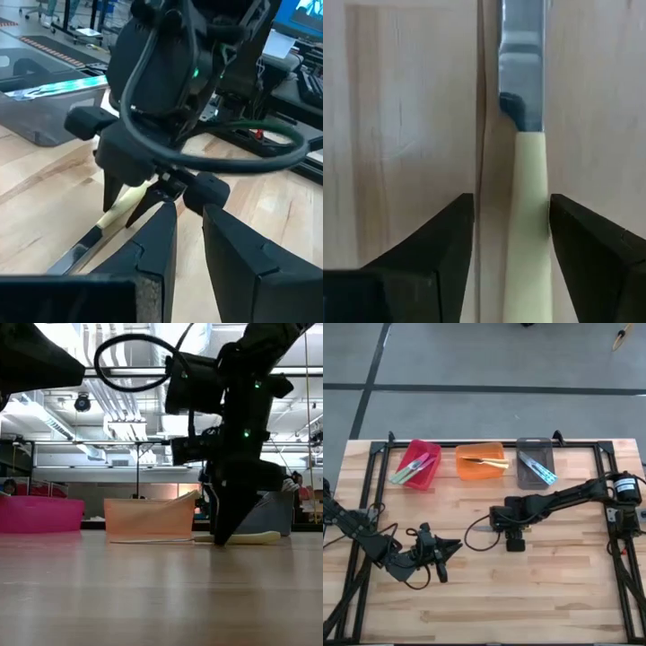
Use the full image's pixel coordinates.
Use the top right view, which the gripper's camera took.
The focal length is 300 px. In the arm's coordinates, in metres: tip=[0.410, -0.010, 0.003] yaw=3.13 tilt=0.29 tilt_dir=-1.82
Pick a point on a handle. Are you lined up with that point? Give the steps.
Handle: at (531, 206)
Going straight down, the gripper lands at: (517, 210)
Offset right in the image ≈ 0.005 m
Offset up in the image ≈ 0.001 m
Image right, in the arm's axes = (cos(yaw), sin(yaw)) = (cos(3.13), sin(3.13)) = (-1.000, 0.012)
Image up, in the arm's axes = (-sin(yaw), cos(yaw)) = (-0.012, -1.000)
Move = offset right × image right + offset up × image up = 0.005 × (-1.000, 0.012) + 0.001 × (-0.012, -1.000) = (-0.005, -0.001) m
Goal = tip + move = (0.410, -0.010) + (-0.005, -0.001) = (0.405, -0.011) m
Distance to move = √((-0.005)² + (-0.001)²) = 0.005 m
Lined up (within 0.02 m)? 0.005 < 0.02, so yes
